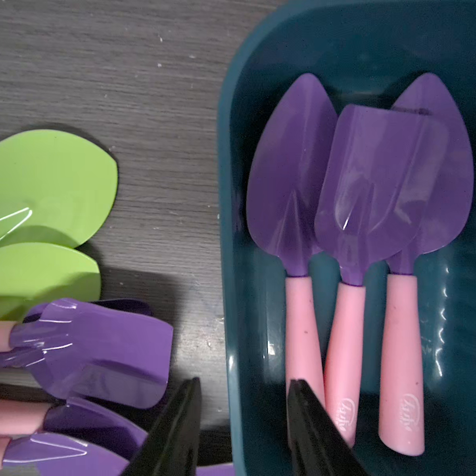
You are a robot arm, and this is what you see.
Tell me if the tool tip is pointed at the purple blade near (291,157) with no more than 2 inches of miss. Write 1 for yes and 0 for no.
0
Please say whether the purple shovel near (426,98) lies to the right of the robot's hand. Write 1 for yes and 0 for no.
1
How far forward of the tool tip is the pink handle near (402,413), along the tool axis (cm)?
That'd be 3.4 centimeters.
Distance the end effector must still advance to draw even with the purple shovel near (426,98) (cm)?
10.1 centimeters or so.
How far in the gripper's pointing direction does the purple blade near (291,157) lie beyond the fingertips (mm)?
Approx. 86 millimeters.
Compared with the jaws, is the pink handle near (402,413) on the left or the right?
Right, that's it.
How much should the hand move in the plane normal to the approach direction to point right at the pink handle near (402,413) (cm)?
Move the gripper 8.7 centimeters to the right and 6.4 centimeters down.
